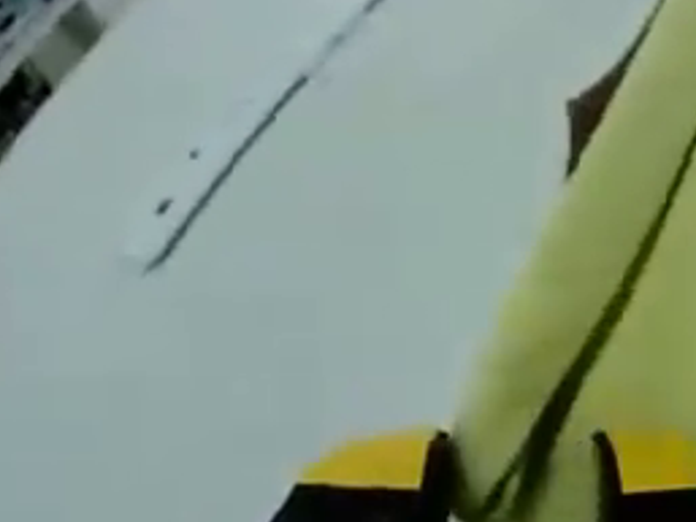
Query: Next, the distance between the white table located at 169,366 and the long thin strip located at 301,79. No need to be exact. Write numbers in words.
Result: six inches
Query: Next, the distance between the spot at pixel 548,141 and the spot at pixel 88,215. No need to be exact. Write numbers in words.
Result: twelve inches
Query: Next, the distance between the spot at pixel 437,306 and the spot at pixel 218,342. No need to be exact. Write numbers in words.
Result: four inches
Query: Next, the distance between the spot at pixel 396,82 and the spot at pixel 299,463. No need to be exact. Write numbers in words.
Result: six inches
